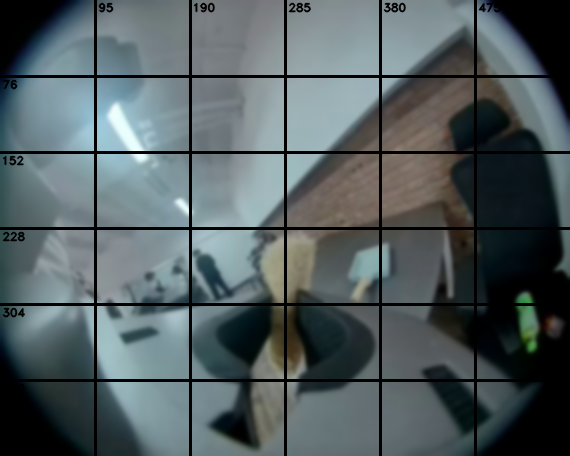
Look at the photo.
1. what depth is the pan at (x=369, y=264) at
Around 0.52 m
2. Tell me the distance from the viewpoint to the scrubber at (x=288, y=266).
Around 0.10 m
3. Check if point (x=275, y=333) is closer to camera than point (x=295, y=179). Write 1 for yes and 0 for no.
1
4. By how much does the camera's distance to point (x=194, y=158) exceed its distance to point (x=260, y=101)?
Around 0.96 m
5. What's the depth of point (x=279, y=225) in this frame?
Around 2.52 m
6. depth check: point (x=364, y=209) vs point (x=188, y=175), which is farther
Point (x=188, y=175)
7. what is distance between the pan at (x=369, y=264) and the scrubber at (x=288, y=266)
Around 0.58 m
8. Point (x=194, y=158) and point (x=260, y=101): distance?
Around 1.71 m
